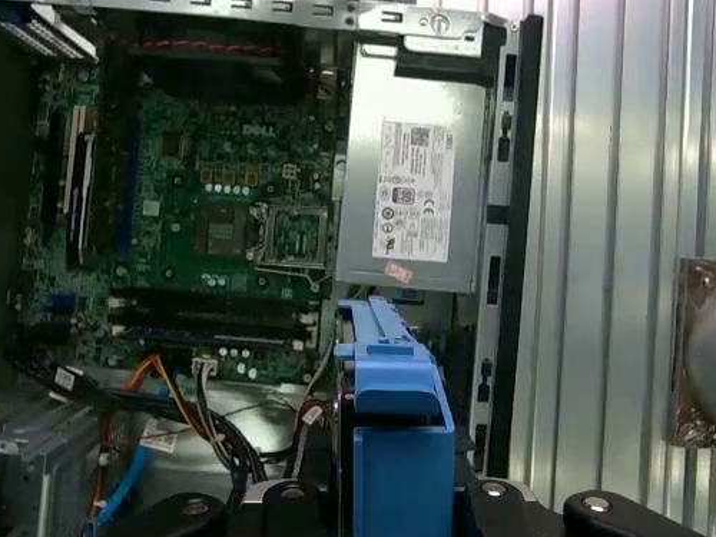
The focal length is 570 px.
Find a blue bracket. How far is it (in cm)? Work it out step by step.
Position in the image: (401, 458)
Edge pixels: (354, 432), (452, 423)
Size in the image = sqrt((452 - 354)**2 + (432 - 423)**2) = 98 px
Real size ~ 2.1 cm
Depth = focal length * real size / size in the image = 570 * 2.1 / 98 = 12.2 cm
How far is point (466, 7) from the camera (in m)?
0.486
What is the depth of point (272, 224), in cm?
45.3
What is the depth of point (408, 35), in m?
0.310
